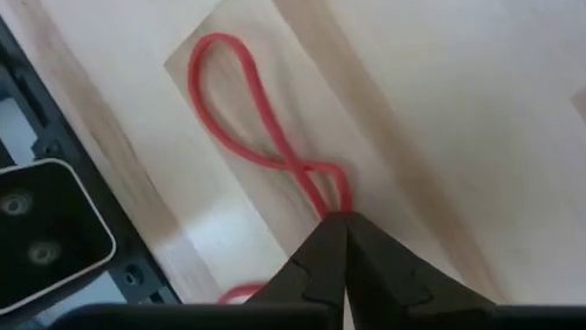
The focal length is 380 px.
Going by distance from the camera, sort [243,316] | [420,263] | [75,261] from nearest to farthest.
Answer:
1. [243,316]
2. [420,263]
3. [75,261]

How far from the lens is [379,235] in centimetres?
8.8

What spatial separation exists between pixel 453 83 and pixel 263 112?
5.2 centimetres

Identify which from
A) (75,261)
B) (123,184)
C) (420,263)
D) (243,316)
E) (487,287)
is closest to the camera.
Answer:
(243,316)

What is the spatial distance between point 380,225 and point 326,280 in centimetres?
4.4

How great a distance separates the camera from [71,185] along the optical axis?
0.132 metres

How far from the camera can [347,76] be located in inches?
3.90

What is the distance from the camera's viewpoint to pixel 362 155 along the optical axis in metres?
0.103

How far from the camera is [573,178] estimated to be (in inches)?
3.26

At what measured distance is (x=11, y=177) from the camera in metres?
0.120

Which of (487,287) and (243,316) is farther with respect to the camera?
(487,287)

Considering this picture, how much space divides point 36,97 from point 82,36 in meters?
0.034

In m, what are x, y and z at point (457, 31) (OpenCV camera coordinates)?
(0.038, -0.031, 0.086)

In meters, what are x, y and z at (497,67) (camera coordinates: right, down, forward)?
(0.047, -0.022, 0.084)

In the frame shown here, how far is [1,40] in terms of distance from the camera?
152 millimetres

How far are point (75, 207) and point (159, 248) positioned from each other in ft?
0.106

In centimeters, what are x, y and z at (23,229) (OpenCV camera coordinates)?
(-8.0, 1.9, 11.6)

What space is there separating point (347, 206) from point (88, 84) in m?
0.105

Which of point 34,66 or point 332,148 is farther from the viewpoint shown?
point 34,66

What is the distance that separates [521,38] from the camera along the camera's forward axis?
8.1 centimetres

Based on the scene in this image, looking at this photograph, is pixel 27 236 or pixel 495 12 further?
pixel 27 236

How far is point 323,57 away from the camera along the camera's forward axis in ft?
0.330

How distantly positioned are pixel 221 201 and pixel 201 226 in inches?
0.54
